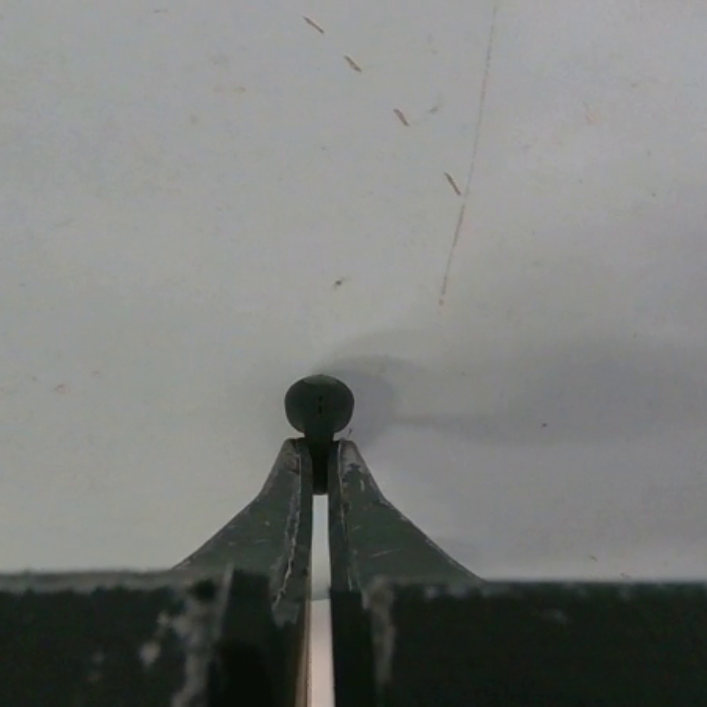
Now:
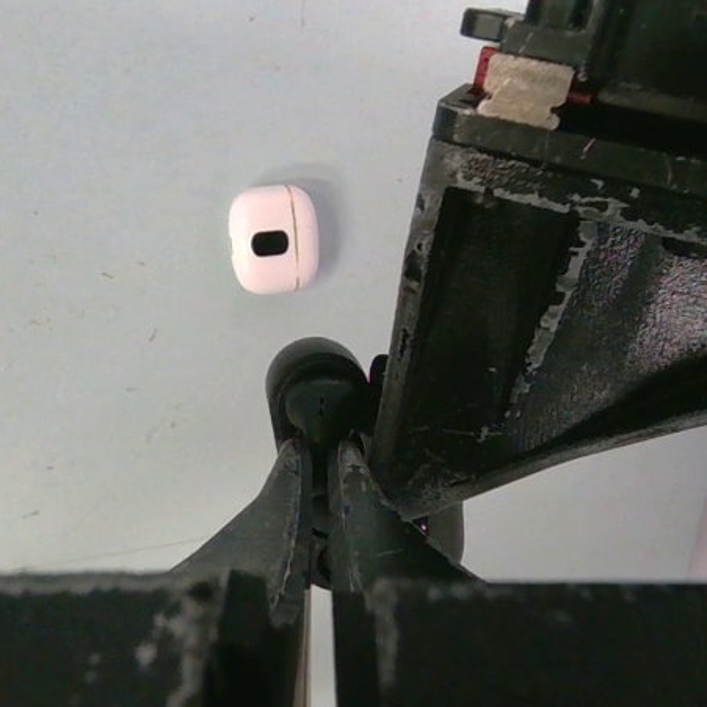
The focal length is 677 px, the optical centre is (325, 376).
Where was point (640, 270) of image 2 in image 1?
moved
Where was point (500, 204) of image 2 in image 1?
moved
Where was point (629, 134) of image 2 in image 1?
moved
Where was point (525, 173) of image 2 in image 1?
moved
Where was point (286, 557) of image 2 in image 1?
on the gripper
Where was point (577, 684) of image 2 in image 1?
on the gripper
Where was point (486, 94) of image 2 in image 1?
moved
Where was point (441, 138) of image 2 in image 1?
moved
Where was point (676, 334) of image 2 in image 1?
moved
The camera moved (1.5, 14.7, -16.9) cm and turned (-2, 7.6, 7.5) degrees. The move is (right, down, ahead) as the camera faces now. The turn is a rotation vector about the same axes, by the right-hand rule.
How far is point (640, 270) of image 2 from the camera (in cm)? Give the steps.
Same point in image 1: it moved, so can't triangulate
Estimated depth ≈ 9.9 cm
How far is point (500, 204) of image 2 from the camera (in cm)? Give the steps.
Same point in image 1: it moved, so can't triangulate
Estimated depth ≈ 9.8 cm
